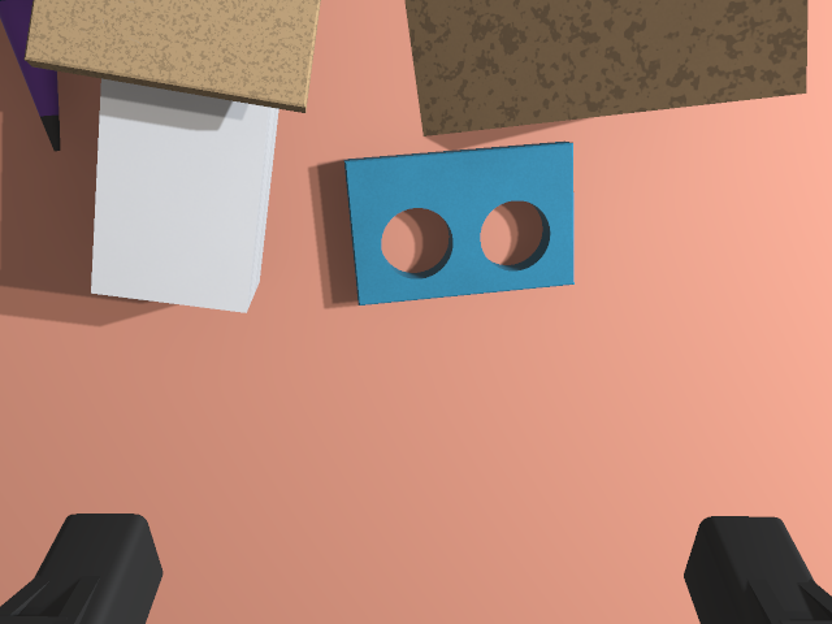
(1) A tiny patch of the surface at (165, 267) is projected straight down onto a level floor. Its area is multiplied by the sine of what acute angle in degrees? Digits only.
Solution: 90
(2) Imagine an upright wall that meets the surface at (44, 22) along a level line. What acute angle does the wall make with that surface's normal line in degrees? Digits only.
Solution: 18
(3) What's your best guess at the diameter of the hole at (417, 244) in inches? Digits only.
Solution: 1
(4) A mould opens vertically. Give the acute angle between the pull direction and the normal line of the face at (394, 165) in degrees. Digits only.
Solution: 2
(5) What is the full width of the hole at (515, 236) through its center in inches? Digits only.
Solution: 1
